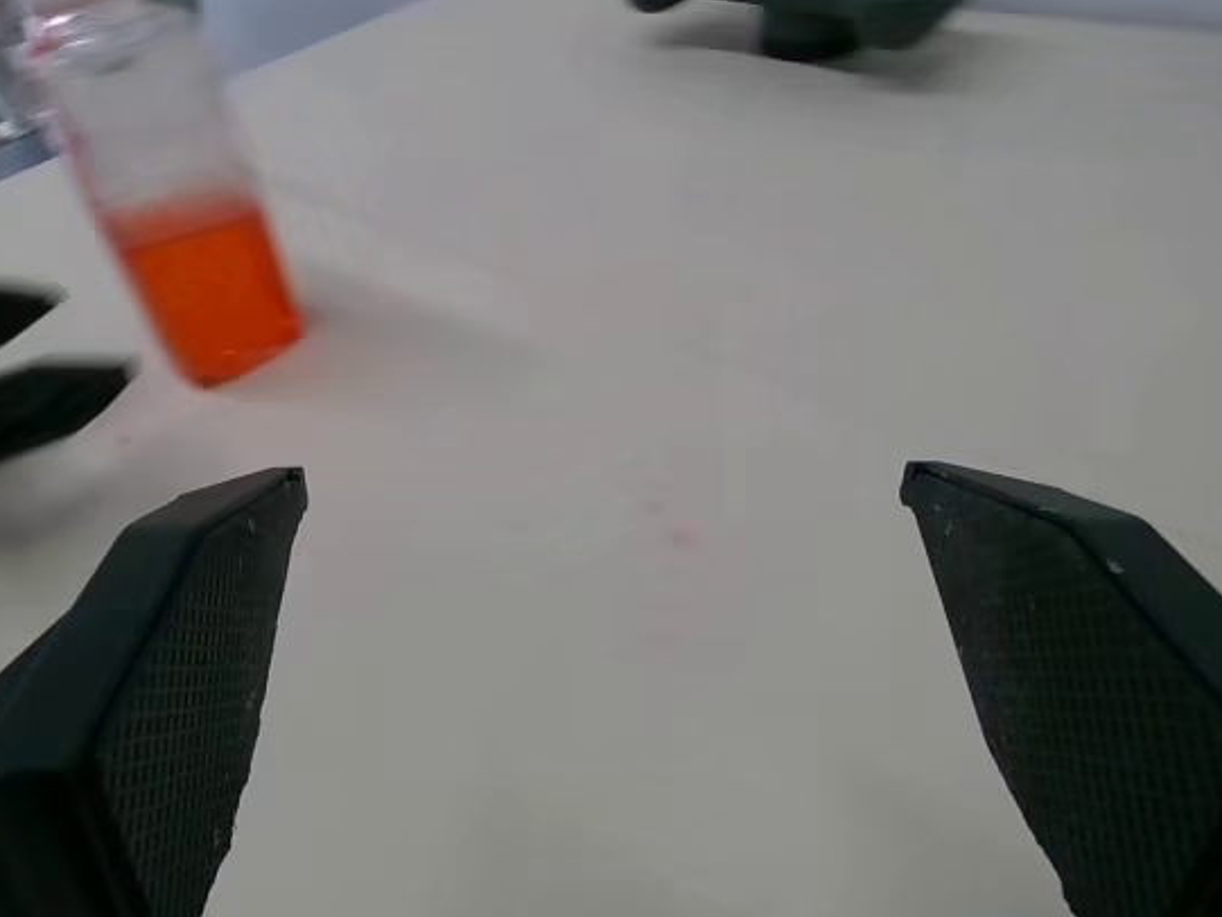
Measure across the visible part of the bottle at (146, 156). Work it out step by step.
Real size: about 6.1 cm
Endpoints: (77, 182), (232, 125)
Size in pixels = sqrt((232 - 77)^2 + (182 - 125)^2) = 165 px
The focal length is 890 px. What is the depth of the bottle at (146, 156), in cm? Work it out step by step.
Depth = focal length * real size / size in pixels = 890 * 6.1 / 165 = 32.9 cm
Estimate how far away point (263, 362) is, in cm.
36.0
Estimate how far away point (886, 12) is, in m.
0.456
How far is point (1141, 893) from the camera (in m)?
0.065
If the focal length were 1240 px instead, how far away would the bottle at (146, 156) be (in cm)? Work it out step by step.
Depth = focal length * real size / size in pixels = 1240 * 6.1 / 165 = 45.8 cm
